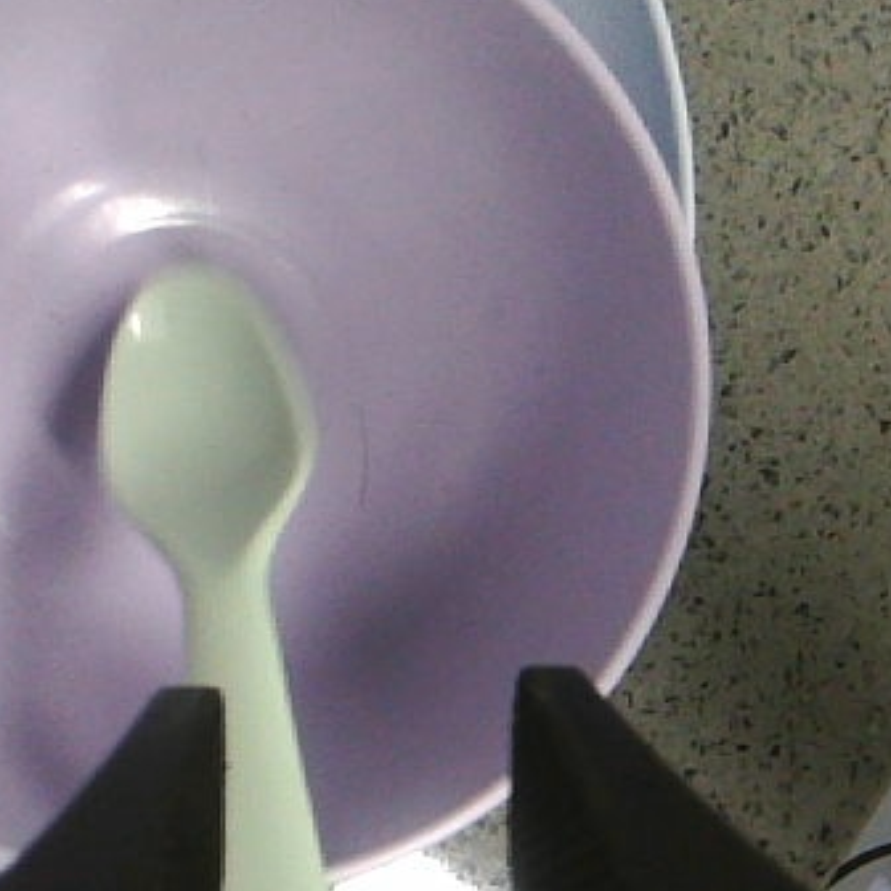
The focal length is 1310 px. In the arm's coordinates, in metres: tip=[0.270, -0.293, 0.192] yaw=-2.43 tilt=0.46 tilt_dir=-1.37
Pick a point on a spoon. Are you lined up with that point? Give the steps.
Spoon: at (208, 425)
Going straight down, the gripper lands at: (280, 673)
Offset right in the image ≈ -0.006 m
Offset up in the image ≈ 0.031 m
Image right, in the arm's axes = (cos(yaw), sin(yaw)) = (cos(-2.43), sin(-2.43)) = (-0.757, -0.653)
Image up, in the arm's axes = (-sin(yaw), cos(yaw)) = (0.653, -0.757)
Move = offset right · image right + offset up · image up = -0.006 · (-0.757, -0.653) + 0.031 · (0.653, -0.757) = (0.025, -0.020) m
Target = tip + move = (0.270, -0.293) + (0.025, -0.020) = (0.295, -0.313) m
Length of the move = √(0.025² + (-0.020)²) = 0.032 m
Lined up (within 0.02 m)? 0.032 ≥ 0.02, so no
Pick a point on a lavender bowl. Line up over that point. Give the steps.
Lavender bowl: at (118, 72)
Going straight down, the gripper lands at: (280, 673)
Offset right in the image ≈ -0.020 m
Offset up in the image ≈ 0.081 m
Image right, in the arm's axes = (cos(yaw), sin(yaw)) = (cos(-2.43), sin(-2.43)) = (-0.757, -0.653)
Image up, in the arm's axes = (-sin(yaw), cos(yaw)) = (0.653, -0.757)
Move = offset right · image right + offset up · image up = -0.020 · (-0.757, -0.653) + 0.081 · (0.653, -0.757) = (0.068, -0.048) m
Target = tip + move = (0.270, -0.293) + (0.068, -0.048) = (0.338, -0.341) m
Length of the move = √(0.068² + (-0.048)²) = 0.083 m
Already lined up (within 0.02 m)? 0.083 ≥ 0.02, so no
